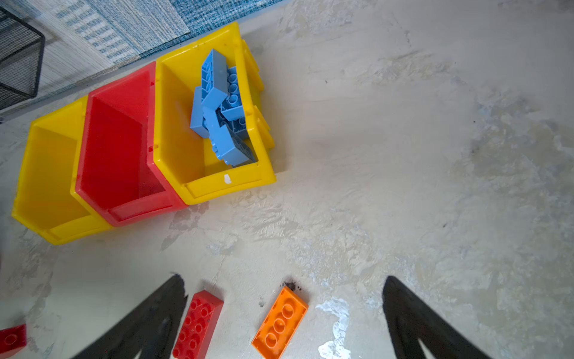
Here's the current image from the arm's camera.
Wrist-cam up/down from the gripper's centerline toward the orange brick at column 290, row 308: down
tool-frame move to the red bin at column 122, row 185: 24.1 centimeters to the left, 5.5 centimeters down, 19.9 centimeters forward
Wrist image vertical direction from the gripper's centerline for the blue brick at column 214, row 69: up
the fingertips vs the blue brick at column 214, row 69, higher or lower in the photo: lower
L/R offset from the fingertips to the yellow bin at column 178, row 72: 14.8 centimeters to the left
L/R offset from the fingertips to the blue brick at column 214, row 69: 8.6 centimeters to the left
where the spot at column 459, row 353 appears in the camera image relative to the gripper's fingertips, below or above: below
